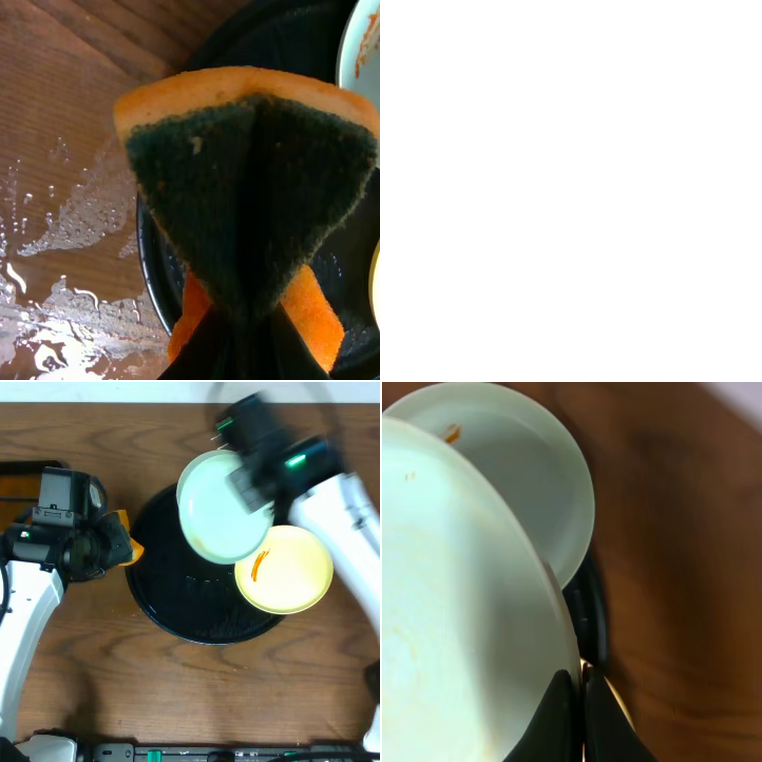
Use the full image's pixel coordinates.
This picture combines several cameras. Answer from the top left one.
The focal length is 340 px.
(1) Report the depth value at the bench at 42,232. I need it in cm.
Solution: 23.3 centimeters.
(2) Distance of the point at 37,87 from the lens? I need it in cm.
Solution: 22.0 centimeters.
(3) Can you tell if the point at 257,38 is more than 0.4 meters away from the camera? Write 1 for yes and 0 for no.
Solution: 0
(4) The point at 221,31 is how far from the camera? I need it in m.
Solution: 0.228 meters.
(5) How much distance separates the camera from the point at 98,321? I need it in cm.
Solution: 25.0 centimeters.
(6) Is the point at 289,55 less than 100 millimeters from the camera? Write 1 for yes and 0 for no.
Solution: 0
